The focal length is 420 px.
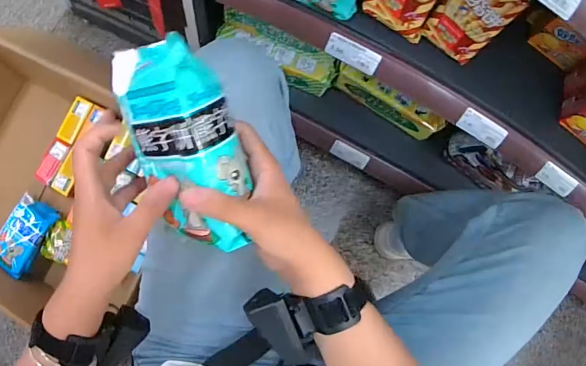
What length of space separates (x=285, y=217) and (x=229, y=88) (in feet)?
0.55

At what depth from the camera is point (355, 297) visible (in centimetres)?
33.1

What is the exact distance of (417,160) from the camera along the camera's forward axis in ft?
2.74

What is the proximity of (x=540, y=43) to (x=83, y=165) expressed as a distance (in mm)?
689

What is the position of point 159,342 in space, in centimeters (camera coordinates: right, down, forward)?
(-15.1, 18.9, 45.1)

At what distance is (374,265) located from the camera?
37.63 inches

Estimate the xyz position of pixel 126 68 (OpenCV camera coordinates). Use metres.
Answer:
(-0.130, -0.089, 0.303)

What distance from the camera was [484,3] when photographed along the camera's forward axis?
464mm

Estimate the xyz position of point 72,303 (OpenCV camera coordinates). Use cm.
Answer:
(-16.9, 9.8, 28.9)

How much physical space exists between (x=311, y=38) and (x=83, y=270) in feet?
1.45

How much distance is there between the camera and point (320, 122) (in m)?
0.87

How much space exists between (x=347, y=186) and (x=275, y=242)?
2.130 ft

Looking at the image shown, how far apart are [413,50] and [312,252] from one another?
0.39 metres

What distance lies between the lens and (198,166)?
291 mm

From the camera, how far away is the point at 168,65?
262 millimetres

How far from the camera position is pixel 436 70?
588mm

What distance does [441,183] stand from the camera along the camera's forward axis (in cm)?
83.5
